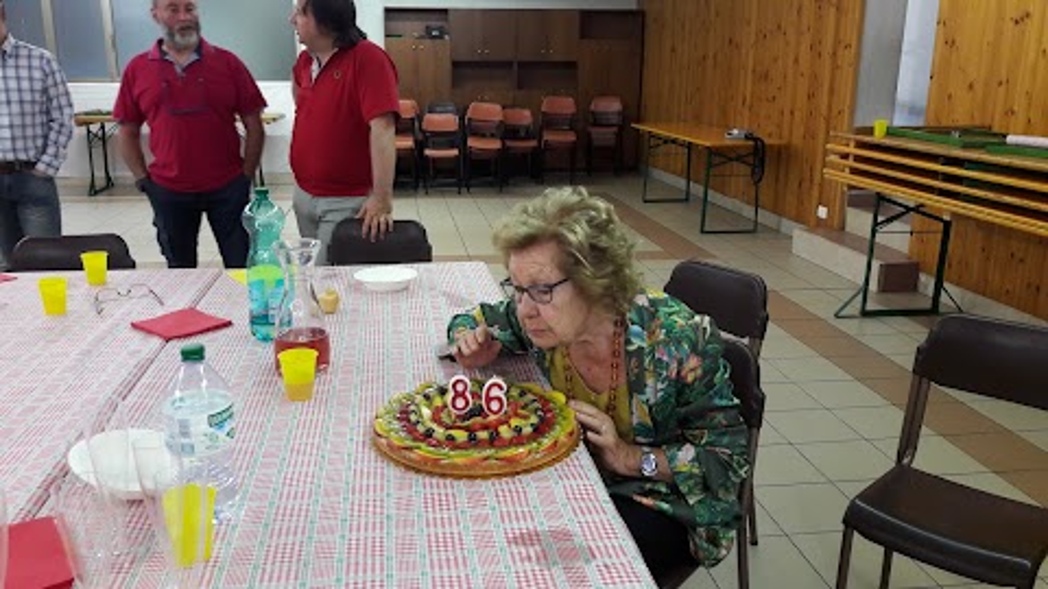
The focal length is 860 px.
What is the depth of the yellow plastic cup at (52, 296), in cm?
235.2
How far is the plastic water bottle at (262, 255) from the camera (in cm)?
215.0
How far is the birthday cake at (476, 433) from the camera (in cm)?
158.9
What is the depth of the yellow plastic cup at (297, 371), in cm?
180.6
